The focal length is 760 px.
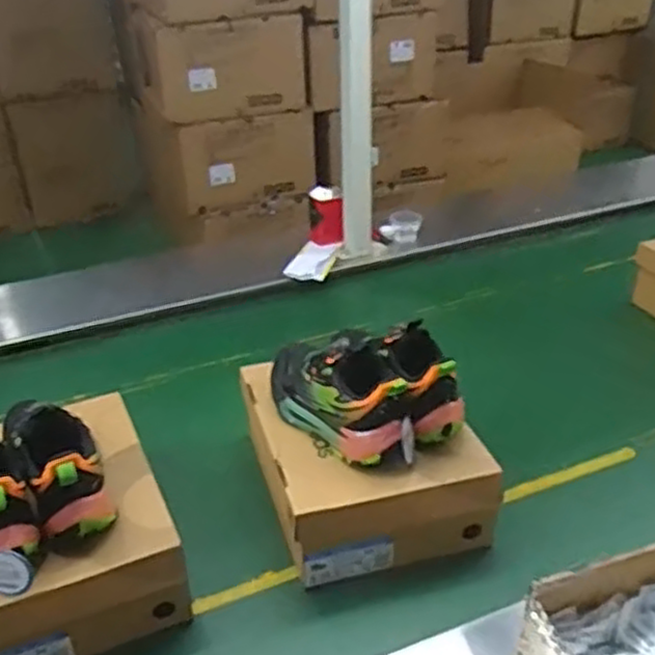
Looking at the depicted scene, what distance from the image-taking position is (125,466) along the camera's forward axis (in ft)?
2.83

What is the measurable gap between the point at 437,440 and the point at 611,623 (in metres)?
0.25

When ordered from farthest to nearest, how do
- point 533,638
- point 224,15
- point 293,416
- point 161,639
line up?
point 224,15
point 293,416
point 161,639
point 533,638

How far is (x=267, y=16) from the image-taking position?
259.4cm

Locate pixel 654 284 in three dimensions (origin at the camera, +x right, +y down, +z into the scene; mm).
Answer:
(569, -75, 1358)

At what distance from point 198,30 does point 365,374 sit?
2027 millimetres

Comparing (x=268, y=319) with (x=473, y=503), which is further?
(x=268, y=319)

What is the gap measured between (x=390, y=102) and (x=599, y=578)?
233.8 cm

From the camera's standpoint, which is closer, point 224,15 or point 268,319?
point 268,319

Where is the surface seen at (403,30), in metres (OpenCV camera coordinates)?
(0.273, -1.079, 2.769)

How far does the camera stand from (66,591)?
0.73m

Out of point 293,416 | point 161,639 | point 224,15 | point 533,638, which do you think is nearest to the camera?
point 533,638

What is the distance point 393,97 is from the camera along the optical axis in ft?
9.19

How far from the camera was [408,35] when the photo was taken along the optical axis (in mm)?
2787

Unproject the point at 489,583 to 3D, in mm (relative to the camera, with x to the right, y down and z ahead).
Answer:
(177, 282, 852)

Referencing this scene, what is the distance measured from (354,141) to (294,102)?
138.2 cm

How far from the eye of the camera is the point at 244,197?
280.9cm

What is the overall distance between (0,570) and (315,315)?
33.02 inches

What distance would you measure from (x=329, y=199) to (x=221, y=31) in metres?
1.31

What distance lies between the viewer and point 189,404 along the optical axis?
1179mm

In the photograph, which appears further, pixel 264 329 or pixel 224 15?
pixel 224 15

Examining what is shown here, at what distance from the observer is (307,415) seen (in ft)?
2.96

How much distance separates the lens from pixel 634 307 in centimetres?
140.2
